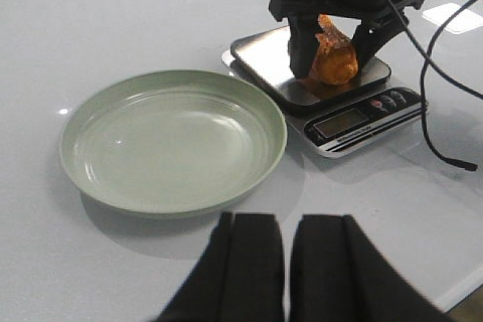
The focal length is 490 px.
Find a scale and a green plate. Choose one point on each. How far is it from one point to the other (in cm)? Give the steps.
Scale: at (344, 118), depth ≈ 47.8 cm
Green plate: at (172, 143), depth ≈ 46.1 cm
Offset across the image ≈ 16.5 cm
Depth offset = 47.8 − 46.1 = 1.7 cm
Total distance = √(offset across the image² + depth offset²) = √(16.5² + 1.7²) = 16.6 cm
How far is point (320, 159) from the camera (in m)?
0.469
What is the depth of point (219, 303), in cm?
8.1
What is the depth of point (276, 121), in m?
0.463
